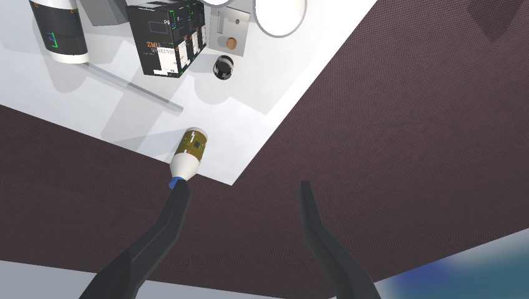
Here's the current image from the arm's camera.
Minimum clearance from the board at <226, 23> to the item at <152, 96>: 0.158 meters
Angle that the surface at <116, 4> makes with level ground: 90°
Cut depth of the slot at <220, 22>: 0.006 meters
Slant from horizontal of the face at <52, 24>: 16°
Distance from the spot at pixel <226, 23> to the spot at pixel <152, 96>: 0.230 meters
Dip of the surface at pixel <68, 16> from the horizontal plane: 64°
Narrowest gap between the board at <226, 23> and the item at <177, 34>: 0.006 meters
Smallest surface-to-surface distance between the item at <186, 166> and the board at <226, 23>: 0.201 meters
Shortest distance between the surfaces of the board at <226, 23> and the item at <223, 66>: 0.008 meters
